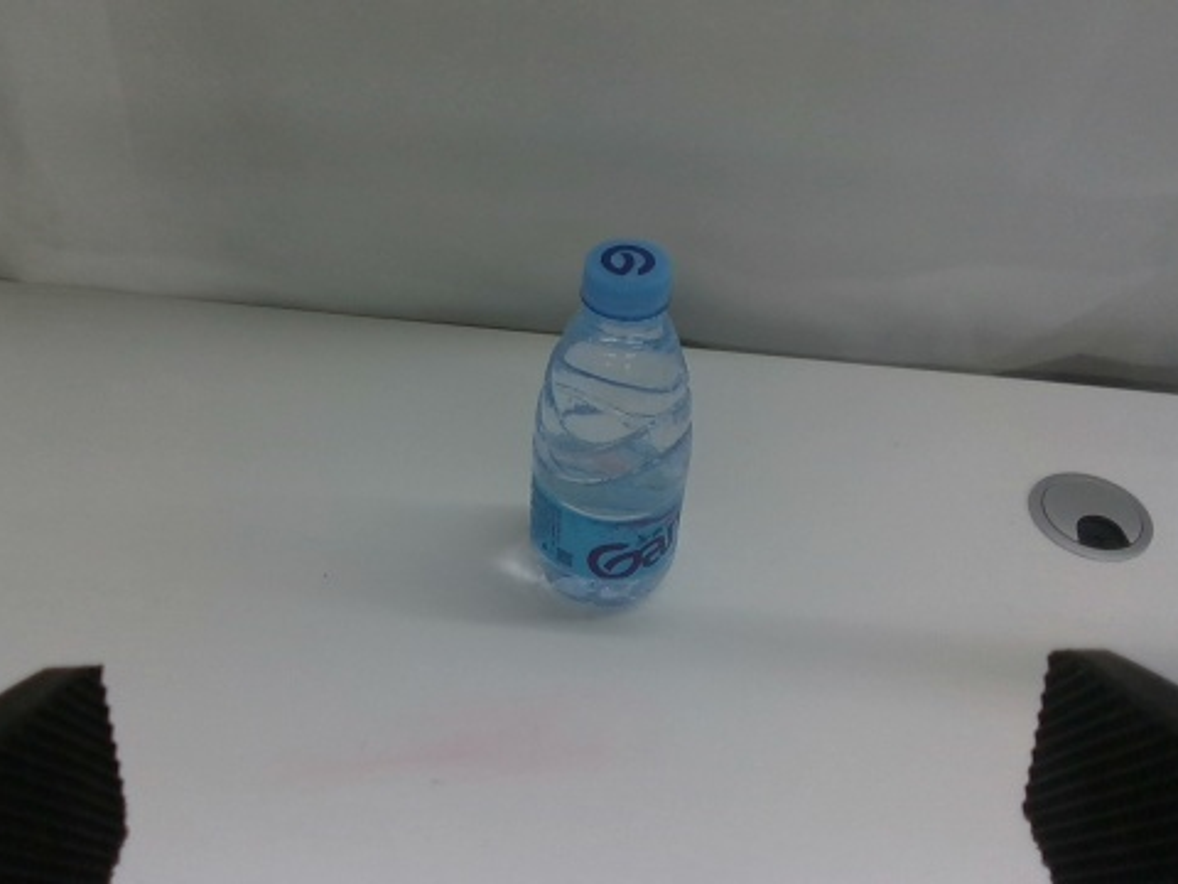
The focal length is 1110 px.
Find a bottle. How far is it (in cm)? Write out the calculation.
Pixel: (612, 440)
Edges: (537, 421), (691, 427)
Size in the image = sqrt((691 - 537)^2 + (427 - 421)^2) = 154 px
Real size ≈ 6.2 cm
Distance = focal length * real size / size in the image = 1110 * 6.2 / 154 = 44.7 cm
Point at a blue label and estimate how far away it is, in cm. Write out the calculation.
Pixel: (612, 551)
Edges: (530, 526), (673, 546)
Size in the image = sqrt((673 - 530)^2 + (546 - 526)^2) = 144 px
Real size ≈ 6.2 cm
Distance = focal length * real size / size in the image = 1110 * 6.2 / 144 = 47.8 cm
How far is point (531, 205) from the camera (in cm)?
59.2
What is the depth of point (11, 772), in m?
0.098
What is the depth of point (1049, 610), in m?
0.492
